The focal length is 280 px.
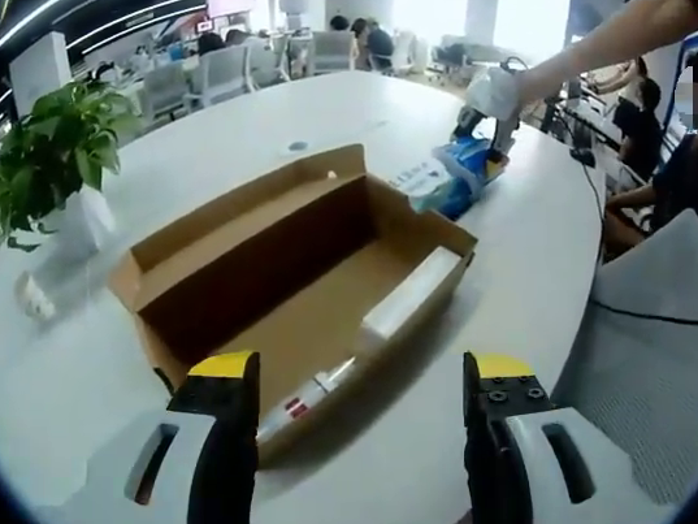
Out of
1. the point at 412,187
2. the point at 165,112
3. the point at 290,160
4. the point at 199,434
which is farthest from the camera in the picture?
the point at 165,112

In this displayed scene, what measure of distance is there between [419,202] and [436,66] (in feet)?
15.50

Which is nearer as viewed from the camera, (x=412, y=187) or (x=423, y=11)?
(x=412, y=187)

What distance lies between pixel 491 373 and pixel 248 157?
22.24 inches

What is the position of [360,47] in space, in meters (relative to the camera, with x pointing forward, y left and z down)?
(2.536, -0.129, -2.517)

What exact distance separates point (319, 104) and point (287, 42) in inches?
107.82

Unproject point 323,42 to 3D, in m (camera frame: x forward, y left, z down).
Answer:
(2.270, 0.295, -2.349)

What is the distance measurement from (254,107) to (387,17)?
514.9 centimetres

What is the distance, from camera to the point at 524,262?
0.34 m

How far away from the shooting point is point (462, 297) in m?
0.31

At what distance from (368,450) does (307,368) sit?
9.9cm

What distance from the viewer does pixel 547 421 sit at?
5.4 centimetres

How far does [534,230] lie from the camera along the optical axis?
37.6cm

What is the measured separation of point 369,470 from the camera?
19.2 centimetres

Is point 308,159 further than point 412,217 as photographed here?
Yes

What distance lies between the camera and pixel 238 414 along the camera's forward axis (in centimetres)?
6.9

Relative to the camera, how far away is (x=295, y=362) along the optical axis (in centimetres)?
25.8

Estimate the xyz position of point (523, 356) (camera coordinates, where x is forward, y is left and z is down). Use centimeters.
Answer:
(25.1, -19.2, 11.0)

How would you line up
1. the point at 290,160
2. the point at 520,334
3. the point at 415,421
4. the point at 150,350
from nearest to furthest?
the point at 150,350 < the point at 415,421 < the point at 520,334 < the point at 290,160

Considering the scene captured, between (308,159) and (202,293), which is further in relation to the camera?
(308,159)

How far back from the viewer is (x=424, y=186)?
0.33m

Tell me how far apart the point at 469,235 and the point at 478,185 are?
0.19 metres

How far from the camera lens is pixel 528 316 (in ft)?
0.93
